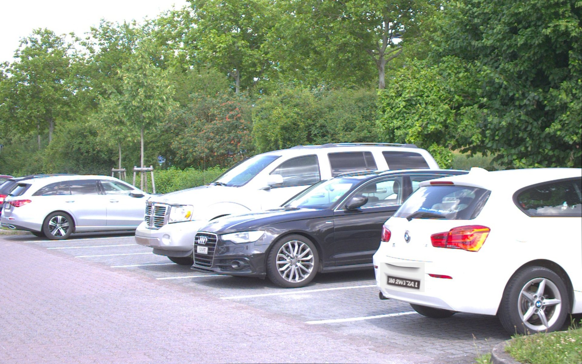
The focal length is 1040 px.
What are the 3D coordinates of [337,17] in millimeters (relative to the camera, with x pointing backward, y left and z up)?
(-46014, -2164, 7089)

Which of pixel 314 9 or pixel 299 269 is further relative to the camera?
pixel 314 9

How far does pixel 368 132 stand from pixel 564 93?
11170 mm

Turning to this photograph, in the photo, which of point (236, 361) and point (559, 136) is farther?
point (559, 136)

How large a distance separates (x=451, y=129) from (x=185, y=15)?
38.9m

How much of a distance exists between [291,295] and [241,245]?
2.84ft

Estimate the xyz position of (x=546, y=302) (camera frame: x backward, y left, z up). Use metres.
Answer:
(-8.64, -2.14, -1.03)

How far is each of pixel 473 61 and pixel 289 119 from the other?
30.2 feet

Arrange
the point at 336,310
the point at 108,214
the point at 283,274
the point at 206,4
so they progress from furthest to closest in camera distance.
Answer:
1. the point at 206,4
2. the point at 108,214
3. the point at 283,274
4. the point at 336,310

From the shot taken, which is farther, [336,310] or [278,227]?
[278,227]

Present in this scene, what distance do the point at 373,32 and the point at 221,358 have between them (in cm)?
3917

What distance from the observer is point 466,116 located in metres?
23.2

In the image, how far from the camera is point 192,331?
9.92m

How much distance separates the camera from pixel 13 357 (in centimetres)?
868

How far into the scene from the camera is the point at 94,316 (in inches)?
434

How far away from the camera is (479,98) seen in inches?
894

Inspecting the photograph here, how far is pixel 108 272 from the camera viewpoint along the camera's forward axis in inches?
628

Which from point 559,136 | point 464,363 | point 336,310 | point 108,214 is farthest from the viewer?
point 108,214

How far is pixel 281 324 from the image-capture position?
10275 millimetres

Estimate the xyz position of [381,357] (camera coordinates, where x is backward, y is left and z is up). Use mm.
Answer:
(-8373, -747, -1431)

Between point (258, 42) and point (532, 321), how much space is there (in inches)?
2006

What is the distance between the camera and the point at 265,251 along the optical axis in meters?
12.8

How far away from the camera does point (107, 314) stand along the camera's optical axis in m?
11.2
